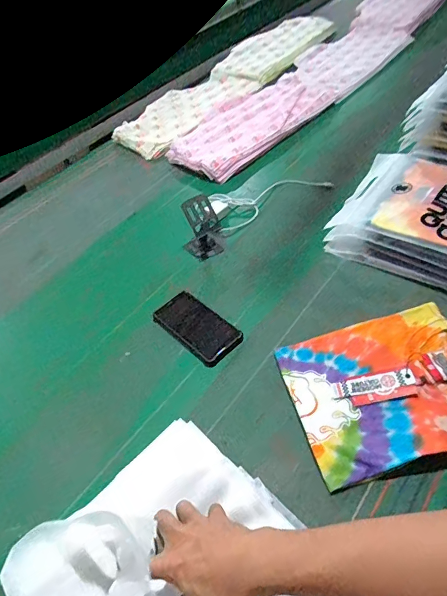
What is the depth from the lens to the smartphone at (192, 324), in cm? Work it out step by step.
Edges: (167, 301), (228, 353)
Actual size across the view: about 13.9 cm
Apparent size = sqrt((228 - 167)^2 + (353 - 301)^2) = 80 px
Focal length: about 410 px
Distance from the camera = focal length * actual size / apparent size = 410 * 13.9 / 80 = 71.2 cm
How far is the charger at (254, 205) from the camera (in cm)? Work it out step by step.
Edges: (220, 231), (332, 183)
Actual size across the view: about 26.7 cm
Apparent size = sqrt((332 - 220)^2 + (231 - 183)^2) = 122 px
Distance from the camera = focal length * actual size / apparent size = 410 * 26.7 / 122 = 89.7 cm
